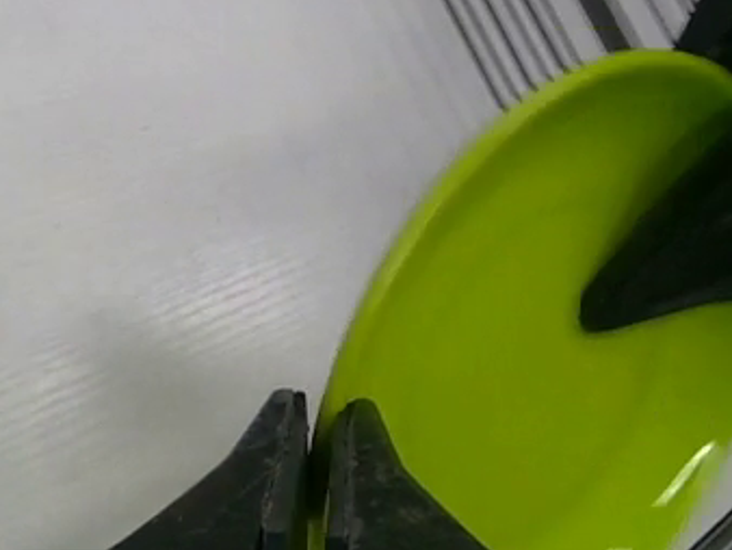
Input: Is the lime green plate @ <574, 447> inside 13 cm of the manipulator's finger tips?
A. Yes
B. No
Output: A
